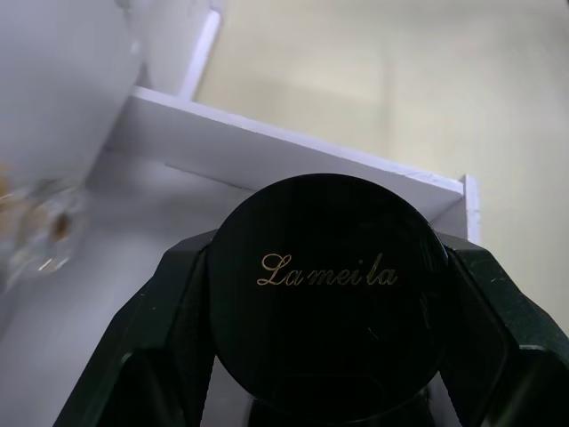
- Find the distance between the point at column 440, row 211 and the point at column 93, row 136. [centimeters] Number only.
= 12.0
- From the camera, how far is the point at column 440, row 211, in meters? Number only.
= 0.129
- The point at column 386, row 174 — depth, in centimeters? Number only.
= 11.9
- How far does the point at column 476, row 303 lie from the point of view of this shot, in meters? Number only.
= 0.063
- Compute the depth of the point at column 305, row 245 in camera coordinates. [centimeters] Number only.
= 7.2
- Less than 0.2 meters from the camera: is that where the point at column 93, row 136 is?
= yes
